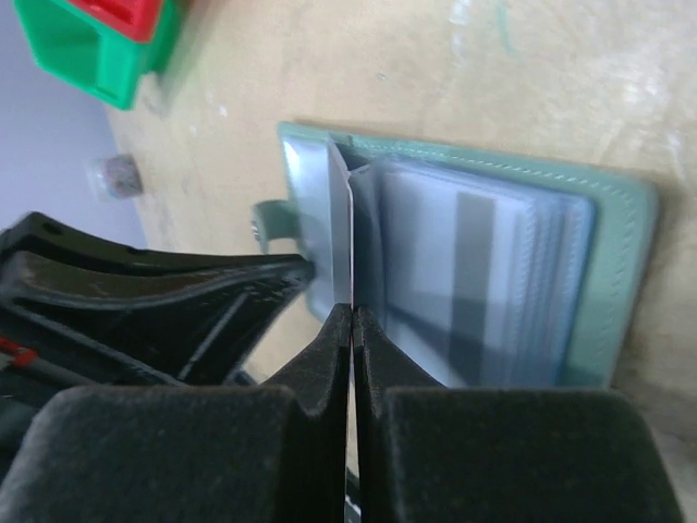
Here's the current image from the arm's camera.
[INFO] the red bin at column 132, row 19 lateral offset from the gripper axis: Left by 4.9 inches
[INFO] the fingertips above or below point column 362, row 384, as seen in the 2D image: Above
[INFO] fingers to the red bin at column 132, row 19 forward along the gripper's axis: 6.9 inches
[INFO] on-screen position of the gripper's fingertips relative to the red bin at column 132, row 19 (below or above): Below
